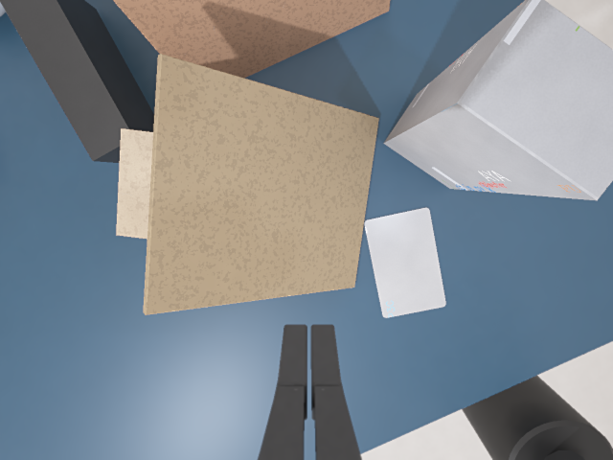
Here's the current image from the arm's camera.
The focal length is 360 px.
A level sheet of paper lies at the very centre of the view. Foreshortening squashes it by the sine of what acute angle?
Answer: ~82 degrees
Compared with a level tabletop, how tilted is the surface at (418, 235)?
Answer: ~0 degrees
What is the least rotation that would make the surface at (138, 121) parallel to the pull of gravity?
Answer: ~0 degrees
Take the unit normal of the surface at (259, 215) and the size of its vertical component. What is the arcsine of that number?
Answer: ~50 degrees
